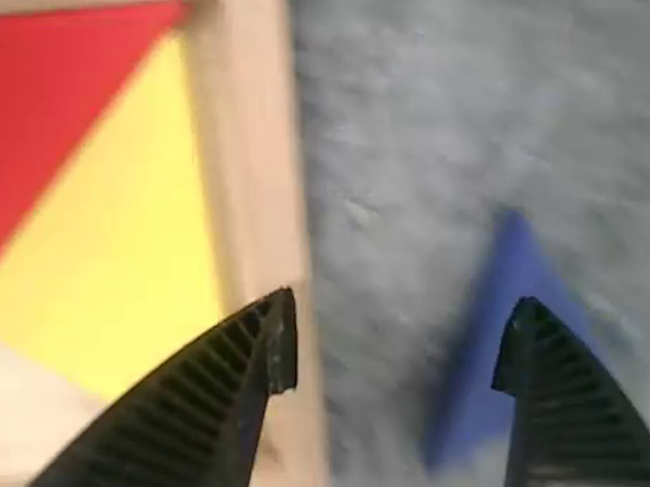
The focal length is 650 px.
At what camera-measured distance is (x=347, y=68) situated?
117 millimetres

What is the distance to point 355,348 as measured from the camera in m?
0.145

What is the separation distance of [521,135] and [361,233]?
3.7 cm

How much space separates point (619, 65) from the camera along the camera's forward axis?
0.391 feet

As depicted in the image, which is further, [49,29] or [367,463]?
[367,463]

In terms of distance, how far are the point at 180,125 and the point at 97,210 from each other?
0.022m

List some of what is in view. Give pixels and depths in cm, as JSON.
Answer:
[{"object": "blue triangle", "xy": [502, 296], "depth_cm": 14.0}]

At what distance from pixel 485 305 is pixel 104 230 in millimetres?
80

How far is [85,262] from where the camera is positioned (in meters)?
0.122

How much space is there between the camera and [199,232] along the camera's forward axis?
12.2 centimetres

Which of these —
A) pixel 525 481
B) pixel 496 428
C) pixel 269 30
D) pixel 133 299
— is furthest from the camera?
pixel 496 428

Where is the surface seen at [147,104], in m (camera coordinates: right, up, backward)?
(-0.030, 0.024, -0.110)

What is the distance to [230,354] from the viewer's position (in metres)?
0.109

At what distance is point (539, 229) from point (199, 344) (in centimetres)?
7.3

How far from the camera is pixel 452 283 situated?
0.455 feet

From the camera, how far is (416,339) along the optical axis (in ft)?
0.475

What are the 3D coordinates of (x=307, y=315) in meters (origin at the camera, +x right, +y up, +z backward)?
(-0.004, -0.014, -0.132)

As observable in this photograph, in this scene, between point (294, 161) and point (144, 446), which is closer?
point (144, 446)
